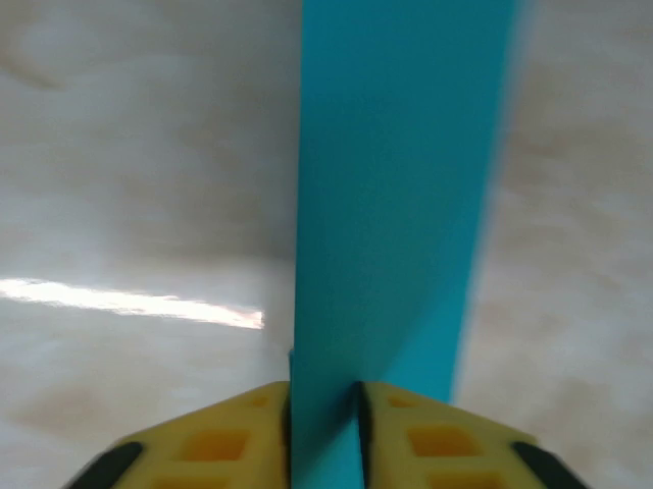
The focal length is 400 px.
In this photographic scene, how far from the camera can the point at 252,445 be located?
6.3 centimetres

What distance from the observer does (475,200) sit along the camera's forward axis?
5.13 inches

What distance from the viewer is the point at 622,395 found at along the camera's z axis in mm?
185

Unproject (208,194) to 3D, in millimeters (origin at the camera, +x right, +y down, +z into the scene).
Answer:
(-34, -16, 117)

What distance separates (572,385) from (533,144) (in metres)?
0.113

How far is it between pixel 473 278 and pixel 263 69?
3.87 inches

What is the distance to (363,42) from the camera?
0.290 ft

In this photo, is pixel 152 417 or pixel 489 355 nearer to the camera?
pixel 152 417

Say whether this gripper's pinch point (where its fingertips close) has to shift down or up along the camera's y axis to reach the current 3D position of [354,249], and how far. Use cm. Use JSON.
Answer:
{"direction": "up", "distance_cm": 3.5}

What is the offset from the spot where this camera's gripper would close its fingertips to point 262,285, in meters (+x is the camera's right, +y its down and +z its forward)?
(-0.021, -0.023, 0.037)

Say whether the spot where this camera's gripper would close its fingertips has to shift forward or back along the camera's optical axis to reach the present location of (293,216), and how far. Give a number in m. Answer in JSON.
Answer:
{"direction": "forward", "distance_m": 0.031}

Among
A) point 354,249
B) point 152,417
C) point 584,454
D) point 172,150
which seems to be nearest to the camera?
point 354,249

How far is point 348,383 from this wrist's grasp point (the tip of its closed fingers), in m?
0.007

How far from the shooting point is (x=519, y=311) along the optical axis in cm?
15.5

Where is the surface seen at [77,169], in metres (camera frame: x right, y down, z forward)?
(-0.068, -0.022, 0.108)

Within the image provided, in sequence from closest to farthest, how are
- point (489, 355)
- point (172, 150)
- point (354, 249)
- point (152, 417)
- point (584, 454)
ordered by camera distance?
point (354, 249)
point (172, 150)
point (152, 417)
point (489, 355)
point (584, 454)

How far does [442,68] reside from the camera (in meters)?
0.106

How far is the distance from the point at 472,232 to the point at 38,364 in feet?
0.477

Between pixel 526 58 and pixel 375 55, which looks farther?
pixel 526 58

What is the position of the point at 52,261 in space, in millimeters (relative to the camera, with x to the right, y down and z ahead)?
(-79, 4, 114)

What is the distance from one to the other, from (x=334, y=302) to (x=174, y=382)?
0.080 meters

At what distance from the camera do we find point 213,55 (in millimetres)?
105

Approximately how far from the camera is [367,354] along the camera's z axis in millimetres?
96

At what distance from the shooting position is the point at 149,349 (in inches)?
5.11

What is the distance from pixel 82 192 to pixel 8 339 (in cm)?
5.2

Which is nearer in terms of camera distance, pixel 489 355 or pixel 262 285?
pixel 262 285

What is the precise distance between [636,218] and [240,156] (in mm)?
148
